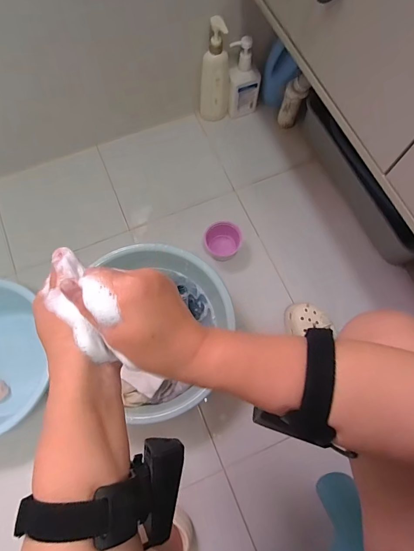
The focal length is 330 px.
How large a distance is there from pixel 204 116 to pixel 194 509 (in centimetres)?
96.0

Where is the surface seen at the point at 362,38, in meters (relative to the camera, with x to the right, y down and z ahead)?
(0.213, -0.326, 0.454)

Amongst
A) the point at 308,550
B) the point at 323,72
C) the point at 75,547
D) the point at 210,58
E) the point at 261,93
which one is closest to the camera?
the point at 75,547

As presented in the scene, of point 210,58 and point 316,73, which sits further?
point 210,58

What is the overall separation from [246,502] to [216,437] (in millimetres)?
133

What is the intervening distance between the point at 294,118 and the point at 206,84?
25.8cm

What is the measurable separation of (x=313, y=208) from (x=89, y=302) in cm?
75.4

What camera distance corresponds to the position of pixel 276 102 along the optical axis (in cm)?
92.0

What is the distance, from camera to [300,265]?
819 millimetres

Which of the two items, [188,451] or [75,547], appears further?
[188,451]

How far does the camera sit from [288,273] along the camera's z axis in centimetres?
82.0

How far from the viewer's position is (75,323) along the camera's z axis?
24.8 centimetres

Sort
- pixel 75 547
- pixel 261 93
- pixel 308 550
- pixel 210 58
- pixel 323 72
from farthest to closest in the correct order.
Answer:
pixel 261 93, pixel 210 58, pixel 308 550, pixel 323 72, pixel 75 547

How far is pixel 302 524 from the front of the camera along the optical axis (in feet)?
2.130

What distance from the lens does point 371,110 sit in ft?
1.603

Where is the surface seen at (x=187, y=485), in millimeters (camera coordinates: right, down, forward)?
(-40, 426, 670)

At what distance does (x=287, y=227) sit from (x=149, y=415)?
545mm

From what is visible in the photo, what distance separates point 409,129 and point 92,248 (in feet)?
2.256

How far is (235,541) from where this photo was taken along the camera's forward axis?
25.12 inches

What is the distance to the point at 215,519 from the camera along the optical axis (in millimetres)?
653

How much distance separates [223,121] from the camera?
0.955 meters

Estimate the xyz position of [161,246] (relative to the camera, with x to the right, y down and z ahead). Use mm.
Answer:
(-95, -60, 692)
